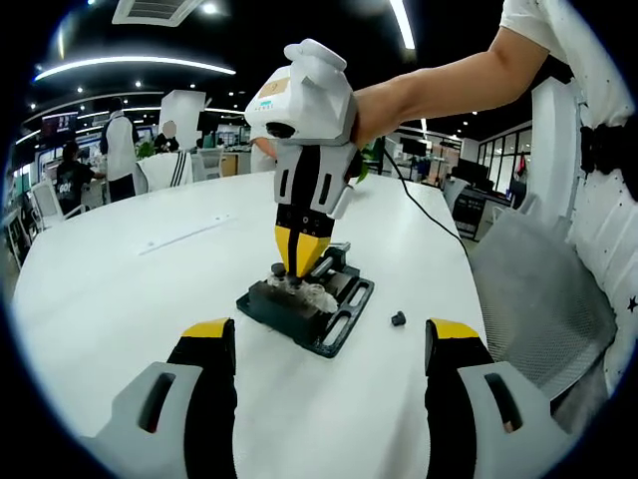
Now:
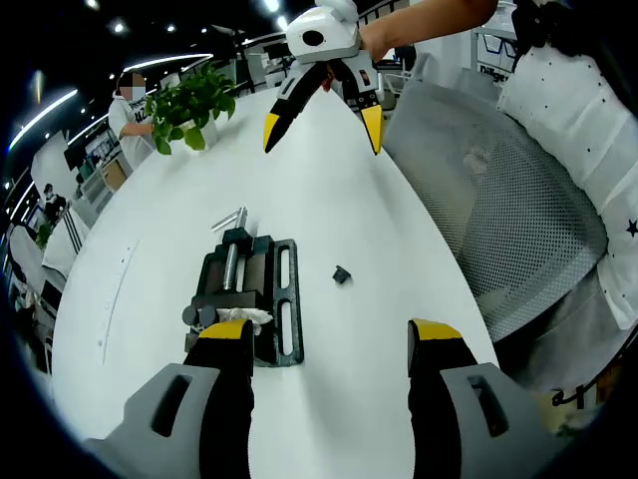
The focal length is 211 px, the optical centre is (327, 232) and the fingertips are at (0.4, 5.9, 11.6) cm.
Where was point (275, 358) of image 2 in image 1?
[313, 341]
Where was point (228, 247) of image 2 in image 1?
[327, 257]
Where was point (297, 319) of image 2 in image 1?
[349, 327]
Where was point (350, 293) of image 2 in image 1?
[399, 336]
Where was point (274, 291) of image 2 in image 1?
[343, 303]
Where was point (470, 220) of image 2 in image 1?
[516, 336]
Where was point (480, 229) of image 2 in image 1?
[521, 341]
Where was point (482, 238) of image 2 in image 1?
[520, 348]
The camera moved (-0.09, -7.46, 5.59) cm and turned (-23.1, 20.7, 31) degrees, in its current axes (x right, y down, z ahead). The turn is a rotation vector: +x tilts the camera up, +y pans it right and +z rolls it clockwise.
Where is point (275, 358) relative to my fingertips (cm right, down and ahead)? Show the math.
Match in image 1: (313, 341)
Lens distortion: too large to triangulate
Depth by eye ≈ 16.9 cm
Right of the camera ≈ -4.9 cm
Down from the camera ≈ 11.9 cm
From the fingertips = (right, down, depth) − fingertips = (-4.9, 11.9, 16.9) − (0.4, 5.9, 11.6) = (-5.3, 6.0, 5.3) cm
Between the fingers? no
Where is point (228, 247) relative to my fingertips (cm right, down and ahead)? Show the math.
Match in image 1: (327, 257)
Lens distortion: small
Corrected for the turn = (327, 257) rotated by (23.1, -20.7, -31) degrees = (239, 191)
Disparity in y = 191 − 247 = -56 px
Pixels from centre = 191 − 232 = -41 px
Depth = (focal length × move down − pixels from centre × move ahead) / disparity = (211 × (-7.46) − (-41) × 5.59) / (-56) = (-1574.06 − (-229.19)) / (-56) = -1344.87 / (-56) = 24.0 cm
Right of the camera ≈ -12.2 cm
Down from the camera ≈ 1.9 cm
From the fingertips = (right, down, depth) − fingertips = (-12.2, 1.9, 24.0) − (0.4, 5.9, 11.6) = (-12.6, -4.0, 12.4) cm
Between the fingers? no
